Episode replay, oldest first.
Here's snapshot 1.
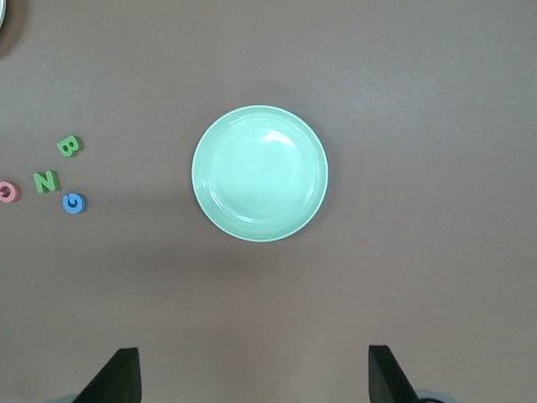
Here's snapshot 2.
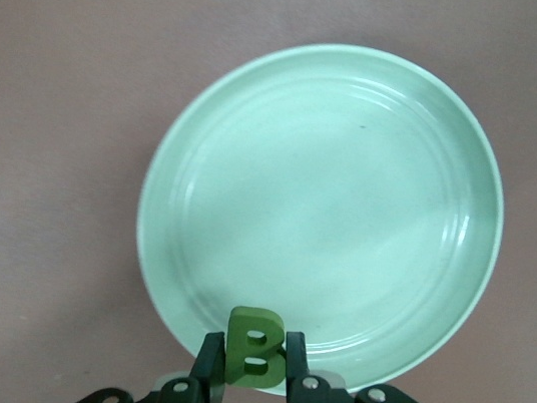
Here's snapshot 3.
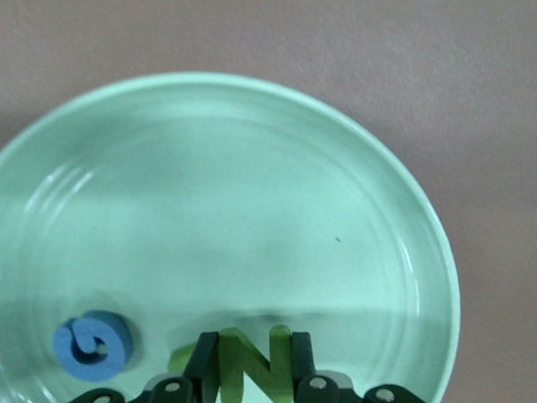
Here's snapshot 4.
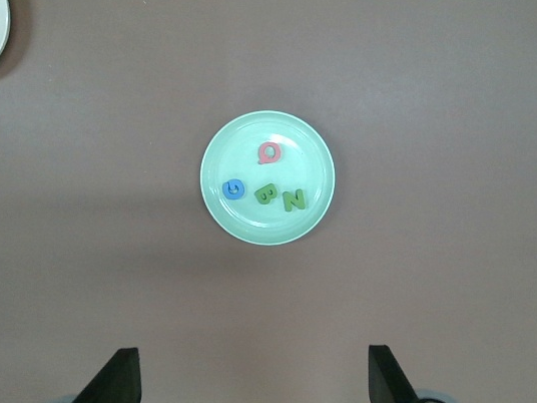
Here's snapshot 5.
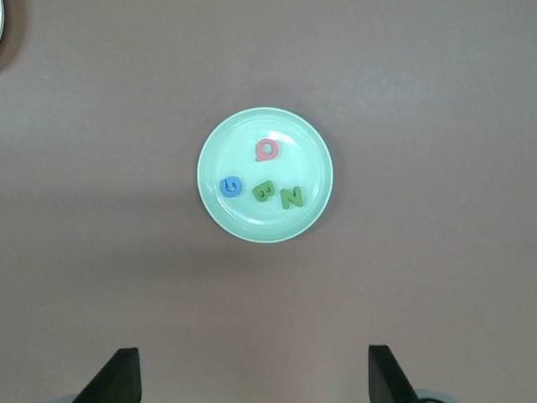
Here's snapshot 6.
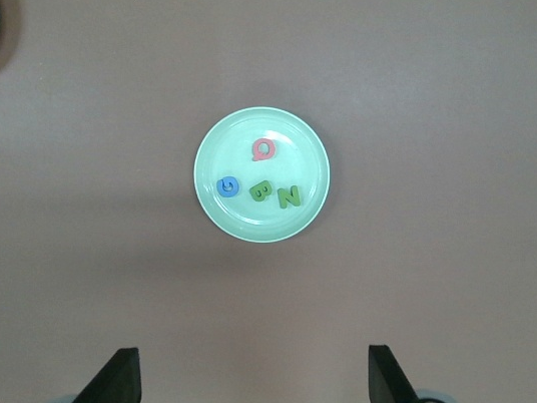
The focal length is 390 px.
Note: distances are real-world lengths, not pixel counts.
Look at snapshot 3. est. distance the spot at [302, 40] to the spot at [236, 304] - 4.4 inches
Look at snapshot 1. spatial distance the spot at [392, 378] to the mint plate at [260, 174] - 18.9 inches
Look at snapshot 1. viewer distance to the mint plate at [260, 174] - 23.1 inches
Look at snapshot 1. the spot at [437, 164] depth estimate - 22.4 inches
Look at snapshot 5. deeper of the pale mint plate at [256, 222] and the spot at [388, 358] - the pale mint plate at [256, 222]
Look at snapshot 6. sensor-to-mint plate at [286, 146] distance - 22.8 inches
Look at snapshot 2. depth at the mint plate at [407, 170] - 8.7 inches
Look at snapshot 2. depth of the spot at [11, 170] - 8.4 inches
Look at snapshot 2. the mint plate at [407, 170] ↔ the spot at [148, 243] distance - 5.9 inches
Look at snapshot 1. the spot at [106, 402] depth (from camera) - 4.7 inches
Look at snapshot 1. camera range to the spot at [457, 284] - 23.5 inches
